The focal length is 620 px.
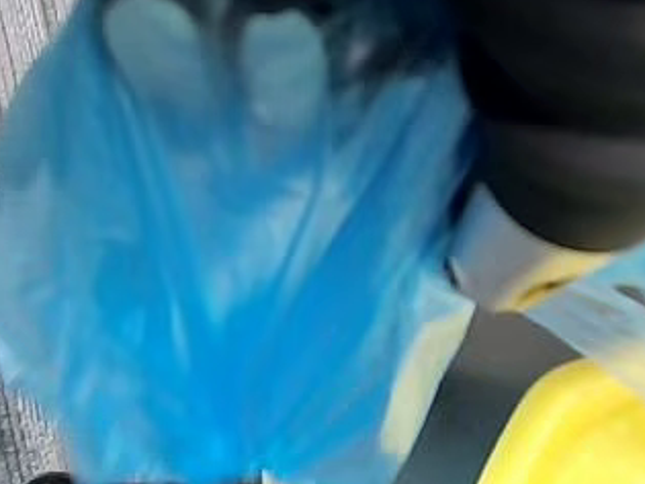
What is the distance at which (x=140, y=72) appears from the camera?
80 millimetres

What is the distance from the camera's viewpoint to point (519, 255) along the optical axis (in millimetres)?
85

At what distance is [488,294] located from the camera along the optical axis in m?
0.094

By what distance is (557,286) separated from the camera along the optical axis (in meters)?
0.090

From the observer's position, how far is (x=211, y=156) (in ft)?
0.271

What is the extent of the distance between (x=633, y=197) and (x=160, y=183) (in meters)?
0.058

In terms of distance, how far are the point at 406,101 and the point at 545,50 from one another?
2.4 centimetres

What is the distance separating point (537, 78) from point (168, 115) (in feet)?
0.150

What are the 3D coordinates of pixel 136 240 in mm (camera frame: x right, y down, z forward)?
(-26, 0, 88)

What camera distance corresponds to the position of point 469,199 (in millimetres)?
87

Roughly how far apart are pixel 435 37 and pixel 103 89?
0.140 feet

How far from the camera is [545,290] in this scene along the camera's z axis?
91mm

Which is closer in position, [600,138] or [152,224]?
[600,138]

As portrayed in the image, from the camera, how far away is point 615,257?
85 mm

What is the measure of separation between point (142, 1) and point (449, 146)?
1.70 inches

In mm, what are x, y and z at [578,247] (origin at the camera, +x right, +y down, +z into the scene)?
(33, 1, 79)

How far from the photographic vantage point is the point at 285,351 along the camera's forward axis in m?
0.093

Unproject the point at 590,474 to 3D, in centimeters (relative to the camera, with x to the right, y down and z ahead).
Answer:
(7.1, 6.1, 16.2)

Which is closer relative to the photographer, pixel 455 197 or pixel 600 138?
pixel 600 138

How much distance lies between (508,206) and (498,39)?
2.4 centimetres
